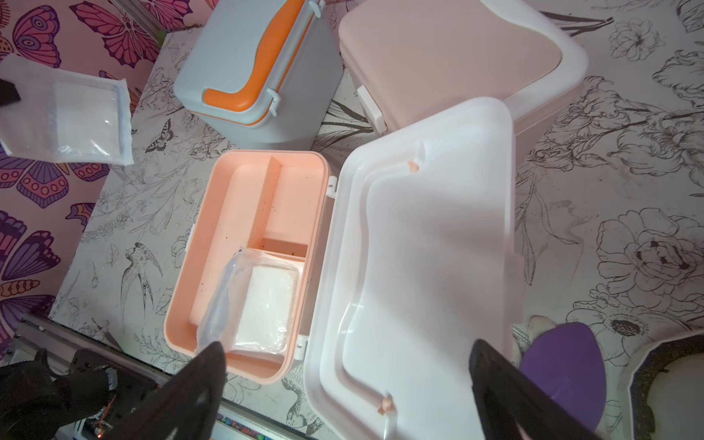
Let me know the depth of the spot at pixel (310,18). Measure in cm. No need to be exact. 33 centimeters
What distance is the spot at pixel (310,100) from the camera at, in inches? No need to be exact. 15 inches
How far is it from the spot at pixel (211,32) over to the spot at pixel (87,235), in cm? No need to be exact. 52 centimeters
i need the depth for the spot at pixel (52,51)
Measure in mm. 537 millimeters
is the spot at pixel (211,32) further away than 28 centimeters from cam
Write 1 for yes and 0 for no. 1
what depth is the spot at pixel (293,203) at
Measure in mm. 293 millimeters
